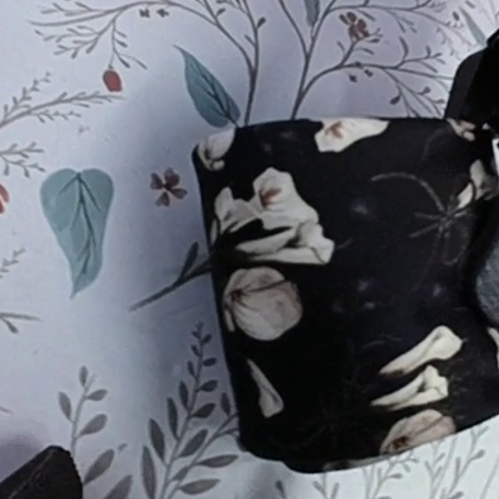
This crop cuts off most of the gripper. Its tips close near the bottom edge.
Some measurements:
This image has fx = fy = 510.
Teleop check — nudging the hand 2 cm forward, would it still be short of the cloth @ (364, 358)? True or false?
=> false
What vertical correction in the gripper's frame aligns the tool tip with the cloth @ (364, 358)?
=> 2.5 cm up
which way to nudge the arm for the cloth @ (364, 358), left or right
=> right
